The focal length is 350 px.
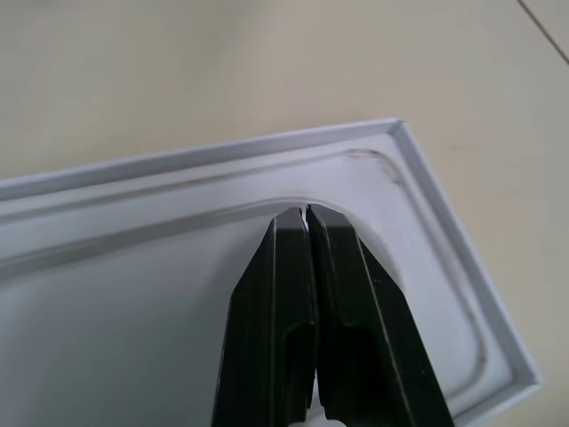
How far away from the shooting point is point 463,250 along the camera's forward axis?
0.398 ft

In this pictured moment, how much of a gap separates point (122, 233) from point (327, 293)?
63 millimetres

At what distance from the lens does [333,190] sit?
0.120m

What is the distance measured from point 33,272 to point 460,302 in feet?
0.414

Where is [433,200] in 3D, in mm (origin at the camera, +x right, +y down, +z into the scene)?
(56, -5, 128)

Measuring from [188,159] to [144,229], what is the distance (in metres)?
0.024

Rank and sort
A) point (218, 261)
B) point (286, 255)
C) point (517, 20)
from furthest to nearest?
point (517, 20) → point (218, 261) → point (286, 255)

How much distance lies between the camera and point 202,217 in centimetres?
10.3

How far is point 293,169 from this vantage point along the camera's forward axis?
119mm

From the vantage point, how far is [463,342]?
0.356ft

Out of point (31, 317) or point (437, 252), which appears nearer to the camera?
point (31, 317)

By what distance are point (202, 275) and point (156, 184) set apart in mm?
30

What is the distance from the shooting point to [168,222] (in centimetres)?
10.0

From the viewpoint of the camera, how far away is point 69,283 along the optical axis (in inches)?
3.56

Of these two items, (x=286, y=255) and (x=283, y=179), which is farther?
(x=283, y=179)

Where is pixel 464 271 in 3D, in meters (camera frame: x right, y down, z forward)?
(0.063, 0.020, 0.119)

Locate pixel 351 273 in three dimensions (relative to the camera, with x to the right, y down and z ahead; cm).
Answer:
(1.3, 1.1, 6.5)

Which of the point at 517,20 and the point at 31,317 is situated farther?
the point at 517,20

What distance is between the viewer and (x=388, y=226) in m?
0.121

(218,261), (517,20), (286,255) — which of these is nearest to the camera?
(286,255)

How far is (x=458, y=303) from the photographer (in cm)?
11.4

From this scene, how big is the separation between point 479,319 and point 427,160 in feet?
0.193
